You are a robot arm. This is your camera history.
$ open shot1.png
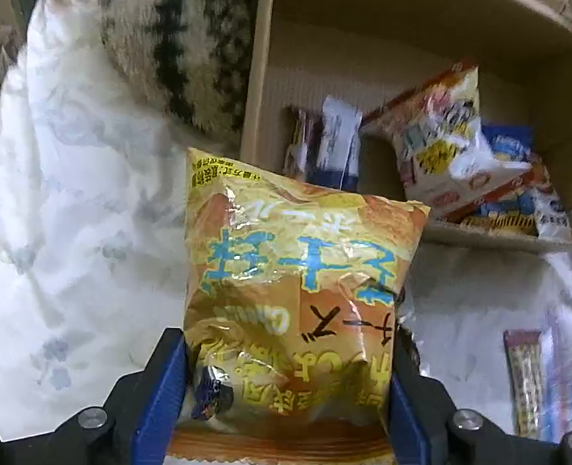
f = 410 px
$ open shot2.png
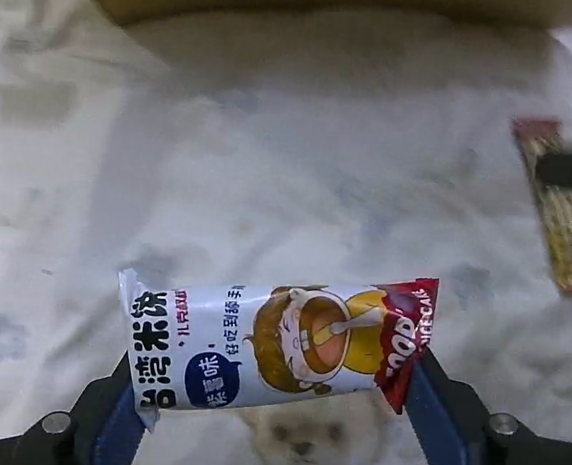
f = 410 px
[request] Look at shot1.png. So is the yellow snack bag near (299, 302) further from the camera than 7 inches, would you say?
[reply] no
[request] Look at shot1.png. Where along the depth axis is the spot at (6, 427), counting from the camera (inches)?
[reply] roughly 6.9 inches
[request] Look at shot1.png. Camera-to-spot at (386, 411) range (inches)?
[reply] roughly 3.6 inches
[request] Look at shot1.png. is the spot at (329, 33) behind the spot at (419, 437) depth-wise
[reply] yes
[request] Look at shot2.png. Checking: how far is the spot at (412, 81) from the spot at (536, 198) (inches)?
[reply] roughly 3.3 inches
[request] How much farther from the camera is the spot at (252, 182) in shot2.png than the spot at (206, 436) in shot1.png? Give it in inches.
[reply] 2.6 inches
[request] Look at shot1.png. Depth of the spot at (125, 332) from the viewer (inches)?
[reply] roughly 8.7 inches
